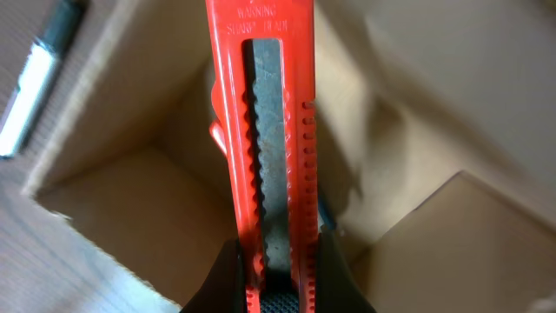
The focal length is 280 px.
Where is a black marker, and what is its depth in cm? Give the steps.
Pixel: (39, 64)
Opposite edges: (22, 70), (53, 84)
Apparent size = sqrt((53 - 22)^2 + (84 - 70)^2) = 34 px
Physical size: about 2.4 cm
Depth = focal length * physical size / apparent size = 280 * 2.4 / 34 = 19.8 cm
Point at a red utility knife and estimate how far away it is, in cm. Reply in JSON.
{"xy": [277, 130], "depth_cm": 7.0}
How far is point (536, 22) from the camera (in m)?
0.166
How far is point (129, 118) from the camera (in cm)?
14.8
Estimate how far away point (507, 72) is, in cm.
17.5
